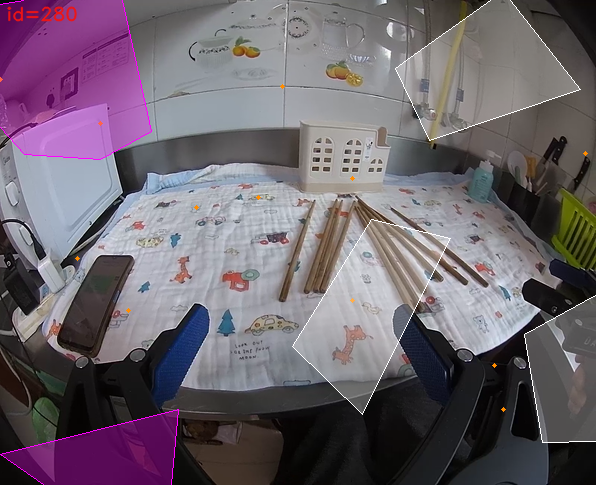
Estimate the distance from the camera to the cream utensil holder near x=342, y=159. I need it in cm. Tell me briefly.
Approximately 43.1 centimetres.
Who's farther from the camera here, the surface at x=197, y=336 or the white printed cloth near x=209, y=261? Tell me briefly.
The white printed cloth near x=209, y=261, by depth.
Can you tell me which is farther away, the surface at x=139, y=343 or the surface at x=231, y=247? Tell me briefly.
Looks like the surface at x=231, y=247.
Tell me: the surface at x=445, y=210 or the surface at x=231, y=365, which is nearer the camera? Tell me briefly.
The nearer one is the surface at x=231, y=365.
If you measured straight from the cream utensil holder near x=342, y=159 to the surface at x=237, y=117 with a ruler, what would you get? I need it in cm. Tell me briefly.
Just about 27.8 centimetres.
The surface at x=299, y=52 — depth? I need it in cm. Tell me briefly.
40.9 centimetres from the camera.
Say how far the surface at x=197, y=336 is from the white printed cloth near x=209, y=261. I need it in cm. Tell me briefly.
Estimated: 20.2 centimetres.
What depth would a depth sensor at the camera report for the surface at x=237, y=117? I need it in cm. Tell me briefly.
Around 48.3 centimetres.
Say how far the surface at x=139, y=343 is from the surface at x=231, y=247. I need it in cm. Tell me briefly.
Just about 17.9 centimetres.
